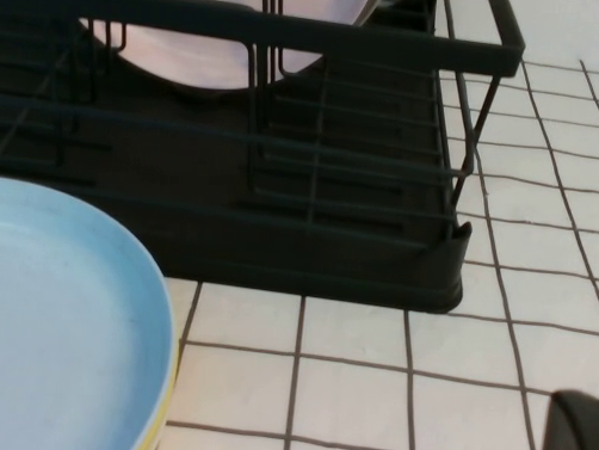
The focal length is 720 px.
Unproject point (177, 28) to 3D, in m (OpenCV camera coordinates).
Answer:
(-0.047, -0.077, 0.284)

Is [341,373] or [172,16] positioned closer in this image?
[172,16]

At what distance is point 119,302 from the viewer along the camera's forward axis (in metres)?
0.311

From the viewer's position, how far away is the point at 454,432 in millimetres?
309

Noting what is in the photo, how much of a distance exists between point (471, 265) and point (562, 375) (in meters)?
0.077

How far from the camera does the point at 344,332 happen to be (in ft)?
1.129

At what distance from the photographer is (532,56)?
60.9cm

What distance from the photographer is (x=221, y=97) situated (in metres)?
0.459

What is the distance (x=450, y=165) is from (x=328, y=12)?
12.0cm

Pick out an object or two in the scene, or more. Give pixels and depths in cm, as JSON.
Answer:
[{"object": "plate", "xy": [26, 341], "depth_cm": 30.1}]

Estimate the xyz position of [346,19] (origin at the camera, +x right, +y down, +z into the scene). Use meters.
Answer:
(0.028, -0.122, 0.432)

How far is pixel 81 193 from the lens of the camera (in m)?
0.360

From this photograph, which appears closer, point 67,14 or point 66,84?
point 67,14

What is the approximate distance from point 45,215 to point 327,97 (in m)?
0.221

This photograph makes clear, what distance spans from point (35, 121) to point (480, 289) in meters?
0.263

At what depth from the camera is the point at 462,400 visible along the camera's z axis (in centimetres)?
32.3

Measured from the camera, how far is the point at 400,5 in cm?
57.5

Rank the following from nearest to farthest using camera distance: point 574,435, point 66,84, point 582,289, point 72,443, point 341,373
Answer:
point 574,435 < point 72,443 < point 341,373 < point 582,289 < point 66,84
